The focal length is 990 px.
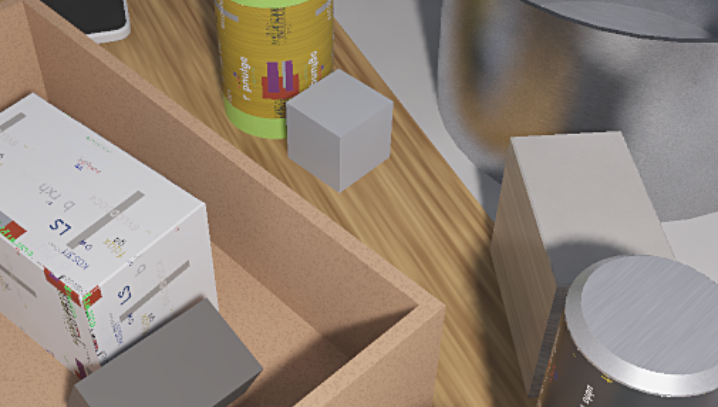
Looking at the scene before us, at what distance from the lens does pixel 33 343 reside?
0.448 meters

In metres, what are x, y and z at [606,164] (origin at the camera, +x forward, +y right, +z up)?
(0.432, 0.105, 0.017)

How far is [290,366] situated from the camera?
44.4 cm

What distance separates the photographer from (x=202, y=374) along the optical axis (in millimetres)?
399

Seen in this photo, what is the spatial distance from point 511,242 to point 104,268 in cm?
18.3

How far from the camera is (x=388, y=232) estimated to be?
507 millimetres

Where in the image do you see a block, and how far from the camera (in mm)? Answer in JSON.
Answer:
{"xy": [339, 130], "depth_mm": 501}

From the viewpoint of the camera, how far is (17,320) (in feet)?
1.470

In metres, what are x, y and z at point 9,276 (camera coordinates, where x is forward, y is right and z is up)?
(0.418, -0.152, -0.032)

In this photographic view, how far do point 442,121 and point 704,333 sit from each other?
11.29 inches

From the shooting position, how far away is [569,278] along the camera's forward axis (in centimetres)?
38.8

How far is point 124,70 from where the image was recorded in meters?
0.476

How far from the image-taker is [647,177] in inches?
19.44
